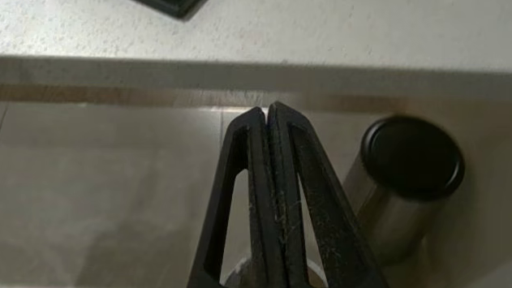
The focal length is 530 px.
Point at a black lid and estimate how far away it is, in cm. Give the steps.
Pixel: (413, 161)
Edges: (364, 134), (460, 182)
Size in pixels = sqrt((460 - 364)**2 + (182 - 134)**2) = 107 px
True size ~ 20.3 cm
Depth = focal length * true size / size in pixels = 530 * 20.3 / 107 = 100.6 cm
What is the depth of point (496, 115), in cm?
95.4
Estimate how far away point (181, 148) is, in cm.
141.6
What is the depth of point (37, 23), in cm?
46.0
